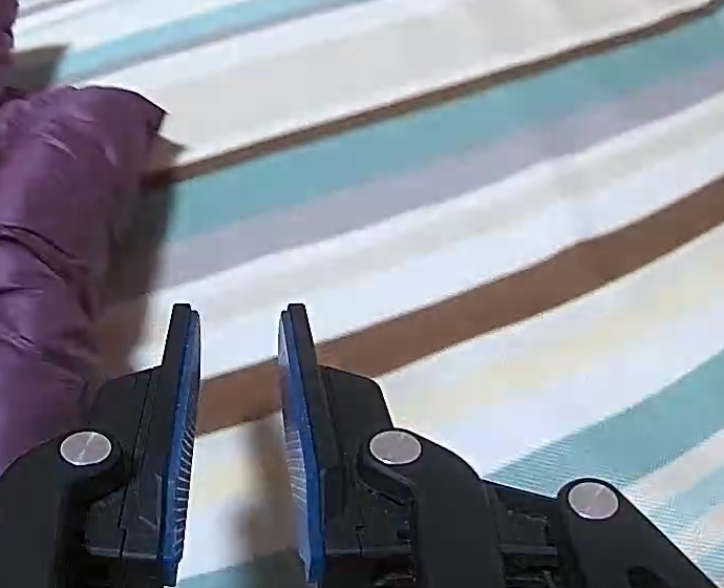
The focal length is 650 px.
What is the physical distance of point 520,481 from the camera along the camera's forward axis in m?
0.144

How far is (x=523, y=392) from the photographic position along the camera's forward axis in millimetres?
157

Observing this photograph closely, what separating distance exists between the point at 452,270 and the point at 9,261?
115 millimetres

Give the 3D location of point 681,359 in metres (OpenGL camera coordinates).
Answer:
(0.085, -0.021, -0.157)

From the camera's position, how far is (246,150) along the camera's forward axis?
0.207m

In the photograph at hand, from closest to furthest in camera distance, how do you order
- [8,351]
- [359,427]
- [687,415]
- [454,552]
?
[454,552] → [359,427] → [8,351] → [687,415]

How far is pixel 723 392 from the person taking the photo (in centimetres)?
15.1

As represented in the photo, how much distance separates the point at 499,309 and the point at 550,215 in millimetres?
37

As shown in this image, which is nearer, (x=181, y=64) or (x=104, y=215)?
(x=104, y=215)

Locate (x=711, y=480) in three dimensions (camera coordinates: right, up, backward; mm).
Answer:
(87, -49, -138)

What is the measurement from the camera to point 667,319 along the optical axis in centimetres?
16.4

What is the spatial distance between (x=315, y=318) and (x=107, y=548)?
0.109 m

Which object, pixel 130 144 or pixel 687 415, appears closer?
pixel 687 415

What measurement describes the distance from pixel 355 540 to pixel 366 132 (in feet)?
0.532

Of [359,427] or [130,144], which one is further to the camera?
[130,144]

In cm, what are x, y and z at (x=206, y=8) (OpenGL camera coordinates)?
(-6.6, 12.3, -25.5)

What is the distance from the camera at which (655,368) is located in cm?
15.7

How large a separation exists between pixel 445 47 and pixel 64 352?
6.93 inches

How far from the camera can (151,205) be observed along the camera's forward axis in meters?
0.195

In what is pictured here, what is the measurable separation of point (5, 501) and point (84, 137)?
0.444 feet

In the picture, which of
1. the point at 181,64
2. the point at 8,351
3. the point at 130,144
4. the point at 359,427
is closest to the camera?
the point at 359,427

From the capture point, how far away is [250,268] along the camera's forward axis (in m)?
0.181

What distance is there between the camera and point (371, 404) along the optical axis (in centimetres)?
8.9
